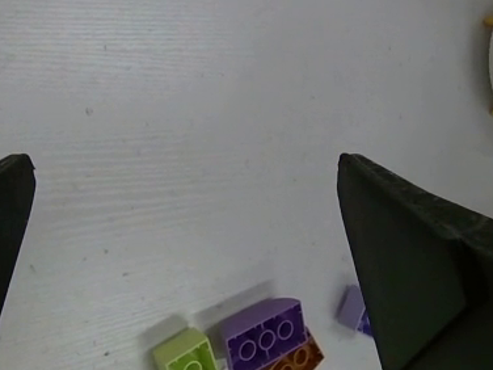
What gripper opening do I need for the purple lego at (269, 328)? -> 39 mm
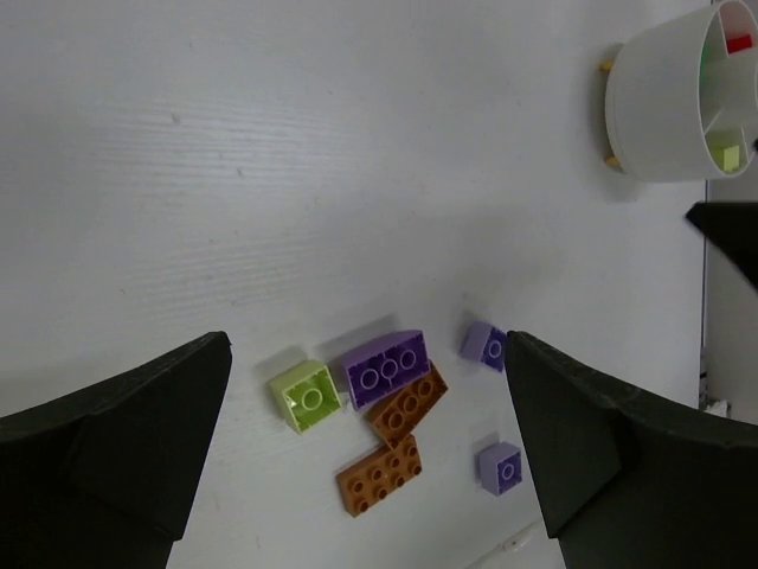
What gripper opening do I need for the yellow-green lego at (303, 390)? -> 34 mm
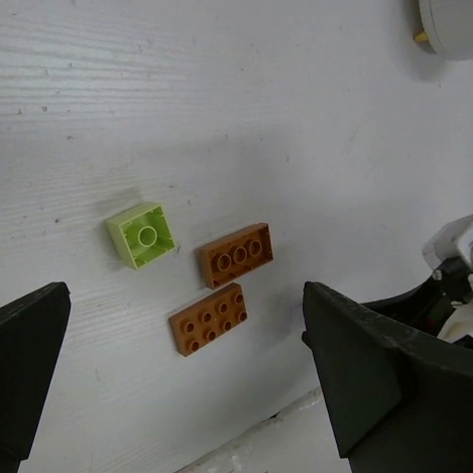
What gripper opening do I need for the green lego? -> 35 mm
